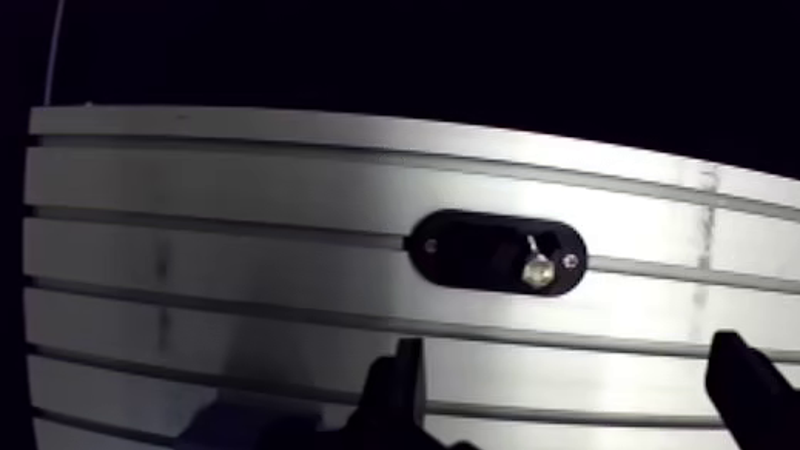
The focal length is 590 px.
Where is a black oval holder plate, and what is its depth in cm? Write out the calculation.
Position in the image: (467, 245)
Opposite edges: (405, 243), (586, 262)
Size in pixels = √((586 − 405)² + (262 − 243)²) = 182 px
True size ≈ 10.7 cm
Depth = focal length × true size / size in pixels = 590 × 10.7 / 182 = 34.7 cm
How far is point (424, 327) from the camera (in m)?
0.363
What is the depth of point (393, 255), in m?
0.351
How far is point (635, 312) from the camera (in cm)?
36.3
